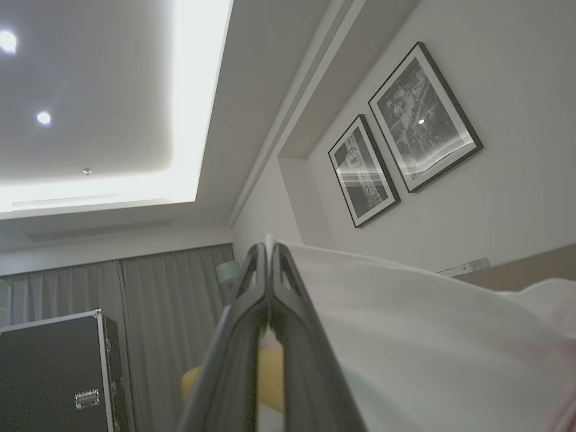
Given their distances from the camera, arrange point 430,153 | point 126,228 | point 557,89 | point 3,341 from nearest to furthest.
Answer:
point 557,89 → point 430,153 → point 3,341 → point 126,228

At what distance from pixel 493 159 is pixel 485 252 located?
0.390 metres

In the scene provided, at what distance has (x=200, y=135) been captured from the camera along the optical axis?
7.539 feet

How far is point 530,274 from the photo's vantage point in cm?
89.8

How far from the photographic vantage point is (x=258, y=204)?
2889 millimetres

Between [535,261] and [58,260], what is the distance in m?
3.988

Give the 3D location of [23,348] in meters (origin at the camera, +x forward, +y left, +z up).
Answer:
(1.827, 1.858, -0.935)

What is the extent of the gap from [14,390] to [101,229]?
1.812 m

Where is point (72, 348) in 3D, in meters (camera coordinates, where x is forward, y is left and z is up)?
(1.944, 1.569, -0.964)

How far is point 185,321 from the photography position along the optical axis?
3336mm

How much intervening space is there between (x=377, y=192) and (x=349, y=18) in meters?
0.924

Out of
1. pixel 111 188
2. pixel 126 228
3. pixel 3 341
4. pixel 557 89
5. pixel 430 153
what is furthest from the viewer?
pixel 126 228

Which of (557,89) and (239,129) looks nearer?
(557,89)

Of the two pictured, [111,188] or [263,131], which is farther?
[111,188]

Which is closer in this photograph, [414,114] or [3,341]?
[414,114]

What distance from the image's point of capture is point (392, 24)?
1559mm

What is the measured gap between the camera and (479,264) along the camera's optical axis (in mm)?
1155

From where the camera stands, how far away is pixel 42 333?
1.907 m

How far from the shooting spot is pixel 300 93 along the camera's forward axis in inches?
78.20

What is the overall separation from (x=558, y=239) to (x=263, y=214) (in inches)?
83.20

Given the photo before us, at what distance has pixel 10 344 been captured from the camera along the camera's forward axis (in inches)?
71.16

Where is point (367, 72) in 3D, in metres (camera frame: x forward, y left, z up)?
(1.804, -0.471, 0.858)

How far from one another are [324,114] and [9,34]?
1.835 metres
